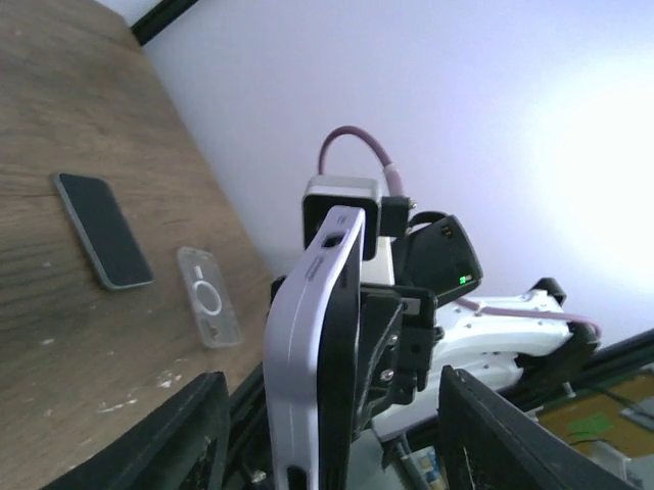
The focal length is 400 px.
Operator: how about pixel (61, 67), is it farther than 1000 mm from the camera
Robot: no
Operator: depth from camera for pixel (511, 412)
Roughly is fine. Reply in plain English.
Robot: 72 mm or so.
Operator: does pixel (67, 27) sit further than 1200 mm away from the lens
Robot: no
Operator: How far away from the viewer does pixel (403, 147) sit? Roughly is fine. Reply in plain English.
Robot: 764 mm.
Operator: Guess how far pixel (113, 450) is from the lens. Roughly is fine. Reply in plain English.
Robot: About 60 mm from the camera.
